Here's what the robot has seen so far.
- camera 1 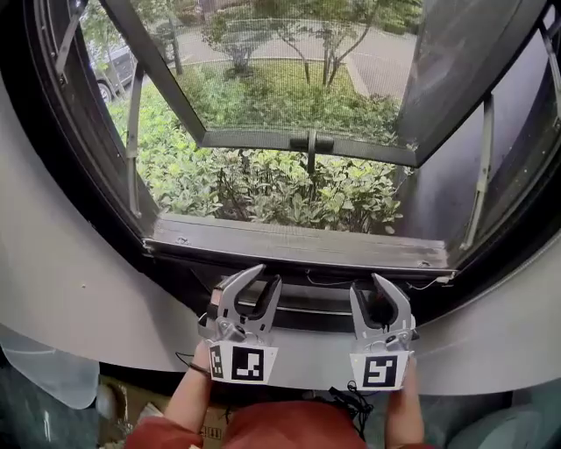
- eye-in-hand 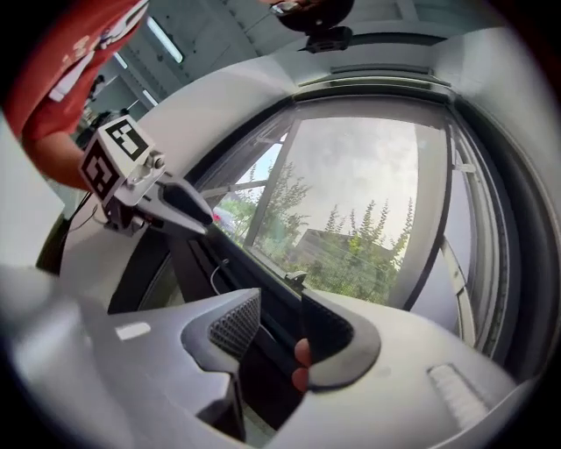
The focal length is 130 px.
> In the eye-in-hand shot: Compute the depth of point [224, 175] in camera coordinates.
approximately 46.7 cm
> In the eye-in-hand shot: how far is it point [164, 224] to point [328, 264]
approximately 46.4 cm
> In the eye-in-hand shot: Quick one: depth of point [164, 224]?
approximately 13.9 cm
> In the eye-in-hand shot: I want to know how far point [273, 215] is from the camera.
approximately 61.6 cm
